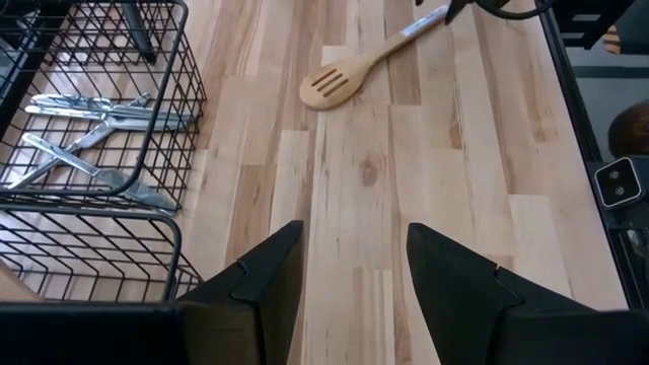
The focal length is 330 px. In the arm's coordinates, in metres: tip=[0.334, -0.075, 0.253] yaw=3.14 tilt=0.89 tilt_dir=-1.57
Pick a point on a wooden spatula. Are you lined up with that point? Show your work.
Wooden spatula: pixel (332, 84)
Going straight down, the gripper lands at: (338, 333)
Error right in the picture ≈ -0.004 m
Error up in the picture ≈ 0.301 m
Picture right, in the arm's axes = (cos(yaw), sin(yaw)) = (cos(3.14), sin(3.14)) = (-1.000, 0.002)
Picture up, in the arm's axes = (-sin(yaw), cos(yaw)) = (-0.002, -1.000)
Move = error right × picture right + error up × picture up = -0.004 × (-1.000, 0.002) + 0.301 × (-0.002, -1.000) = (0.003, -0.301) m
Goal = tip + move = (0.334, -0.075) + (0.003, -0.301) = (0.337, -0.376) m
Distance to move = √(0.003² + (-0.301)²) = 0.301 m
Lined up (within 0.02 m)? 0.301 ≥ 0.02, so no
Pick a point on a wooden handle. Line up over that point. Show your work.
Wooden handle: pixel (395, 42)
Going straight down, the gripper lands at: (338, 333)
Error right in the picture ≈ 0.086 m
Error up in the picture ≈ 0.372 m
Picture right, in the arm's axes = (cos(yaw), sin(yaw)) = (cos(3.14), sin(3.14)) = (-1.000, 0.002)
Picture up, in the arm's axes = (-sin(yaw), cos(yaw)) = (-0.002, -1.000)
Move = error right × picture right + error up × picture up = 0.086 × (-1.000, 0.002) + 0.372 × (-0.002, -1.000) = (-0.087, -0.372) m
Goal = tip + move = (0.334, -0.075) + (-0.087, -0.372) = (0.247, -0.447) m
Distance to move = √((-0.087)² + (-0.372)²) = 0.382 m
Lined up before the move (within 0.02 m)? 0.382 ≥ 0.02, so no
